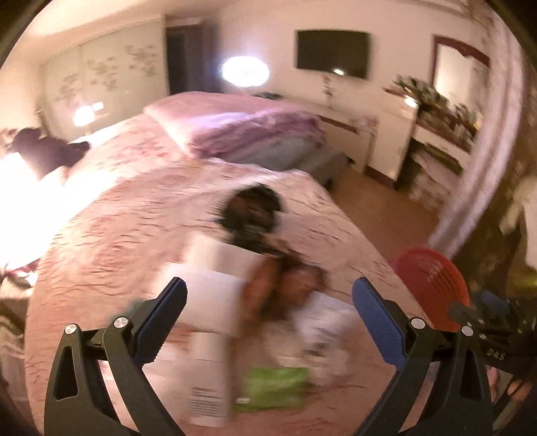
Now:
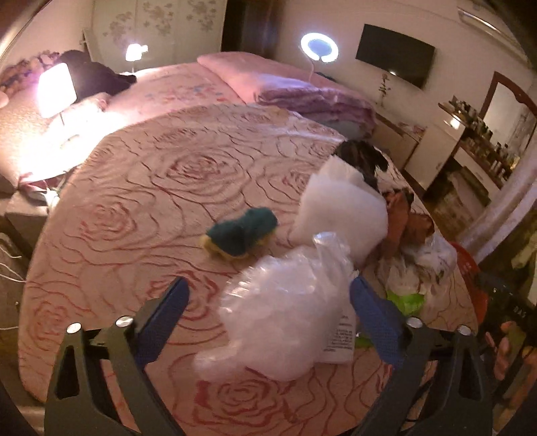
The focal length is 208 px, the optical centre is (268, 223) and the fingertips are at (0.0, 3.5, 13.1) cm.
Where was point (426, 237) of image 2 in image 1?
[307, 297]
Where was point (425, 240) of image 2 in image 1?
[306, 300]
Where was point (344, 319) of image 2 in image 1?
[204, 392]
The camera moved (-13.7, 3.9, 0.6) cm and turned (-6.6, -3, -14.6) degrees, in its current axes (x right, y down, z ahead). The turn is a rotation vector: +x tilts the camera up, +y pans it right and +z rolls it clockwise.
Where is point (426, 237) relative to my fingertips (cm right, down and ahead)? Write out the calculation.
In image 1: (307, 297)
Lens distortion: too large to triangulate
Depth ≈ 16.9 cm
Right of the camera ≈ 16.4 cm
Down from the camera ≈ 1.5 cm
Offset = (right, down, depth) - fingertips = (16.4, 1.5, 16.9) - (0.0, 3.5, 13.1) = (16.4, -2.0, 3.8) cm
Between the fingers? no
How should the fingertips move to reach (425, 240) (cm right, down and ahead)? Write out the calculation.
In image 1: (306, 300)
Lens distortion: too large to triangulate
Depth ≈ 16.9 cm
Right of the camera ≈ 16.2 cm
Down from the camera ≈ 1.7 cm
Offset = (right, down, depth) - fingertips = (16.2, 1.7, 16.9) - (0.0, 3.5, 13.1) = (16.2, -1.8, 3.8) cm
Between the fingers? no
